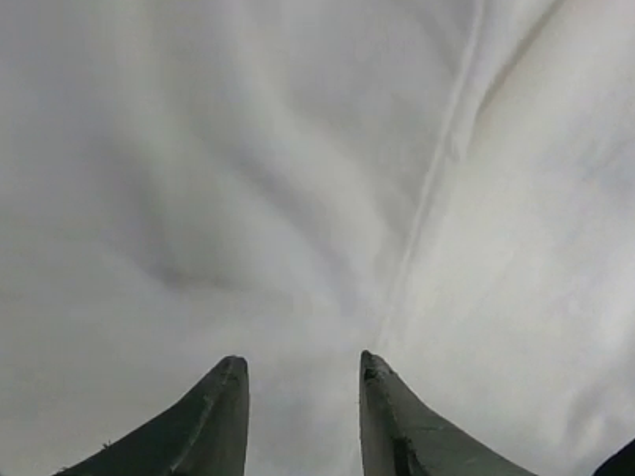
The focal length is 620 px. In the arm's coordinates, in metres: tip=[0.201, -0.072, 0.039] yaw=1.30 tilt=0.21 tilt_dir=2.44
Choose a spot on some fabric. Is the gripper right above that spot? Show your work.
Fabric: pixel (109, 153)
Where the gripper would land: (293, 288)
Gap right in the image ~ -0.042 m
Gap up in the image ~ 0.046 m
Image right, in the arm's axes = (cos(yaw), sin(yaw)) = (cos(1.30), sin(1.30)) = (0.267, 0.964)
Image up, in the arm's axes = (-sin(yaw), cos(yaw)) = (-0.964, 0.267)
Move = gap right * image right + gap up * image up = -0.042 * (0.267, 0.964) + 0.046 * (-0.964, 0.267) = (-0.056, -0.028) m
Target = tip + move = (0.201, -0.072) + (-0.056, -0.028) = (0.145, -0.100) m
Distance to move = sqrt((-0.056)**2 + (-0.028)**2) = 0.063 m
Lined up (within 0.02 m)? 0.063 >= 0.02, so no
